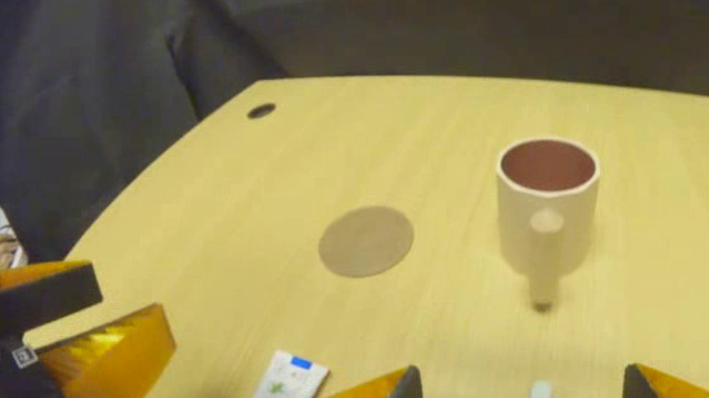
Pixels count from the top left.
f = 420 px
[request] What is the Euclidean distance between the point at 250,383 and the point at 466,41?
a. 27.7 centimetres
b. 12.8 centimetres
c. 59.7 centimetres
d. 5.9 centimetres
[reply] c
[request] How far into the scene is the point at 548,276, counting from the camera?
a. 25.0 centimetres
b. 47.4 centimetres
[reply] a
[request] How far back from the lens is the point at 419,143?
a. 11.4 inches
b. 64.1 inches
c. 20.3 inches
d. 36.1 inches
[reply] c
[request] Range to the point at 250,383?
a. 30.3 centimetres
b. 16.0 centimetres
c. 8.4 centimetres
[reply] a
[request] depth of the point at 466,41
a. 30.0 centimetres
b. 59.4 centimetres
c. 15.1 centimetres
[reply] b
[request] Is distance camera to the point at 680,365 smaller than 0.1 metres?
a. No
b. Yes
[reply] a
